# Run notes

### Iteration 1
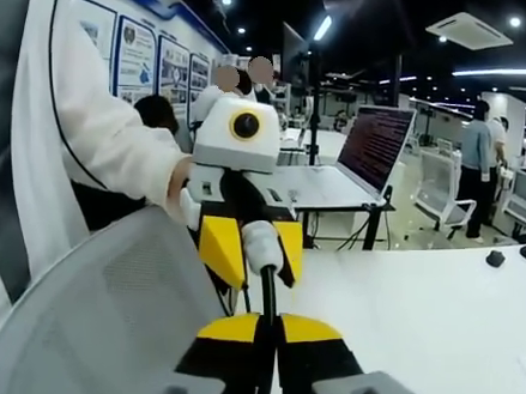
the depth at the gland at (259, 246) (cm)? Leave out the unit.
13.6
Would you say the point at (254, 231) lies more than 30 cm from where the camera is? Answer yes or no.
No
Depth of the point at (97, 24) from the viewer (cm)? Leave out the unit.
121.8

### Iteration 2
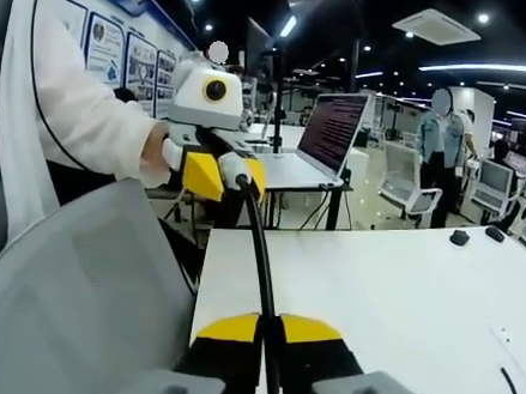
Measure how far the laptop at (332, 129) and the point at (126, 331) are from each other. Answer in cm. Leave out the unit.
69.2
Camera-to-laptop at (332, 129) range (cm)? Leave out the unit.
70.3
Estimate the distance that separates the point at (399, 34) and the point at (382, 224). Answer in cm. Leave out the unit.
335.4
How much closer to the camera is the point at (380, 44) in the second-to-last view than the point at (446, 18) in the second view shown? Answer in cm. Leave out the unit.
128.6
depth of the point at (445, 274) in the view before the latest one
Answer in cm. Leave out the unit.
51.7
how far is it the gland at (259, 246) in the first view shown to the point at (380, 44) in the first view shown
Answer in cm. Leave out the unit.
59.7
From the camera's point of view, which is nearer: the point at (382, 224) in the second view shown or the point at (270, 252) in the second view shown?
point at (270, 252) in the second view shown
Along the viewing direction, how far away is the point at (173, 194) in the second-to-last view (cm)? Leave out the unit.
28.0
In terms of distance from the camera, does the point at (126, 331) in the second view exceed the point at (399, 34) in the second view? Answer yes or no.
No
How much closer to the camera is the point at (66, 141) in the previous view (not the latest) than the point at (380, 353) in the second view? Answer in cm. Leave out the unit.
5.3
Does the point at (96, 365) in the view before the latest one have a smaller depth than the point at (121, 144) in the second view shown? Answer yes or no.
Yes
